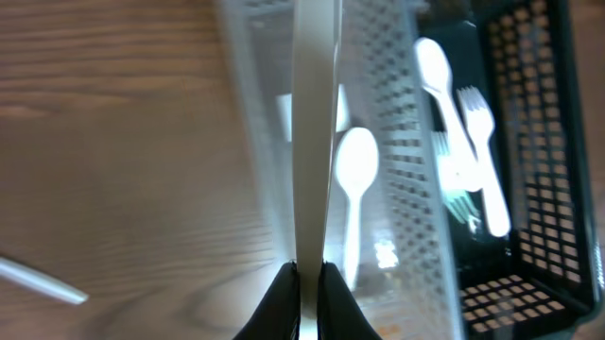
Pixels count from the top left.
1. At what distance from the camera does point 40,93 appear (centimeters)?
27.1 cm
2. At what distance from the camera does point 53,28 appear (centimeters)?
26.7 cm
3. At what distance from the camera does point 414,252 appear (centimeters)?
28.0 cm
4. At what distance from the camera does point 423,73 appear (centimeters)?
29.3 cm
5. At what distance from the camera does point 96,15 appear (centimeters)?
27.0 cm
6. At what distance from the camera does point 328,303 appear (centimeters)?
6.6 cm
